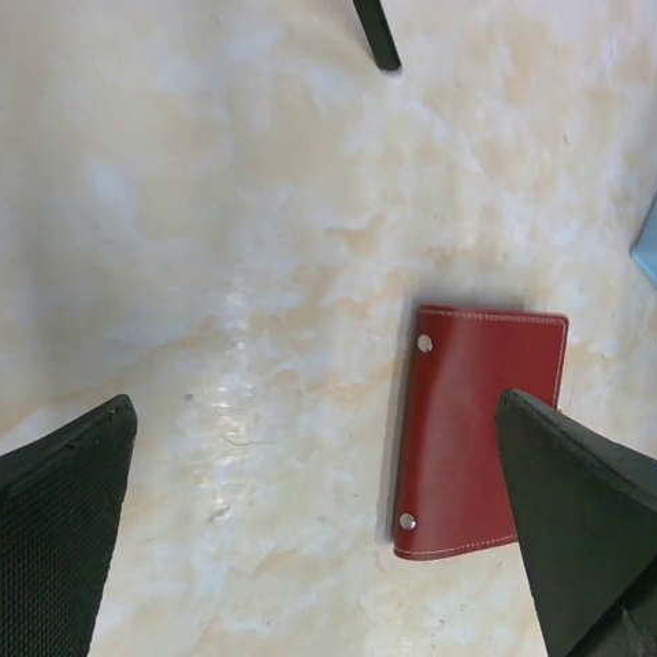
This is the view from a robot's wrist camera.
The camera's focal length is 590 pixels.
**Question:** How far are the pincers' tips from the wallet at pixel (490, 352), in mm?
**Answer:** The wallet at pixel (490, 352) lies roughly 124 mm from the fingertips.

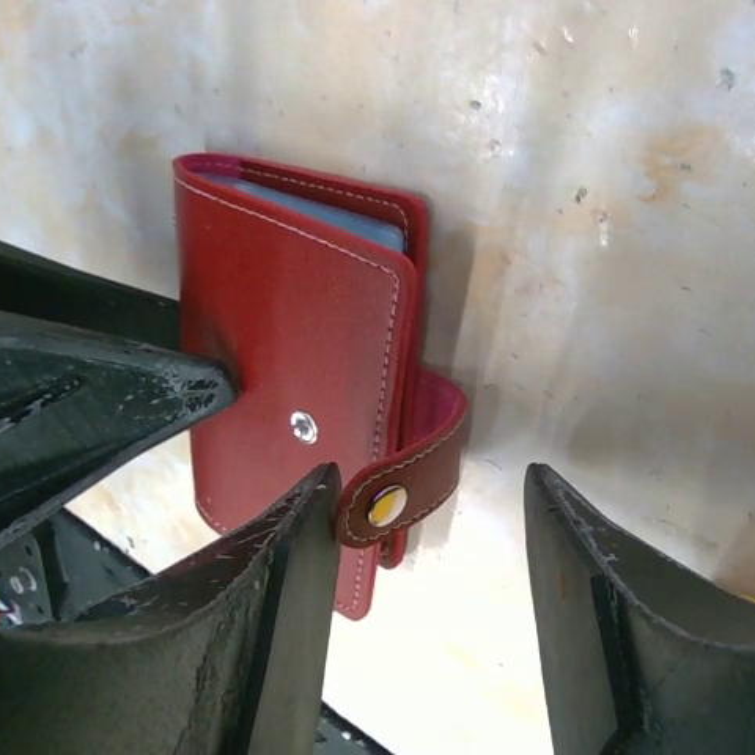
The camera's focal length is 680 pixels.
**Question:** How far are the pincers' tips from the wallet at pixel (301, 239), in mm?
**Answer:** The wallet at pixel (301, 239) lies roughly 59 mm from the fingertips.

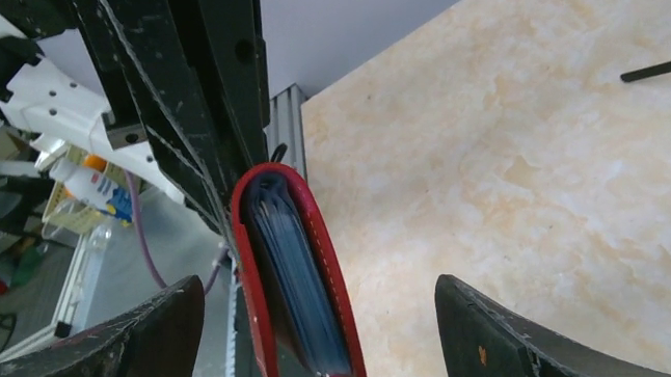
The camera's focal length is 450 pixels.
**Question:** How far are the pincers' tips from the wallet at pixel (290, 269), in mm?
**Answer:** The wallet at pixel (290, 269) lies roughly 20 mm from the fingertips.

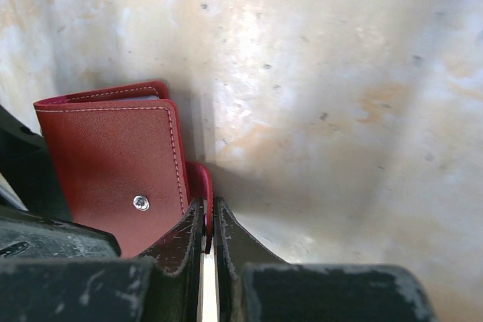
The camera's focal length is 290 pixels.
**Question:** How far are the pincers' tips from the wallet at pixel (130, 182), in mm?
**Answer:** The wallet at pixel (130, 182) lies roughly 42 mm from the fingertips.

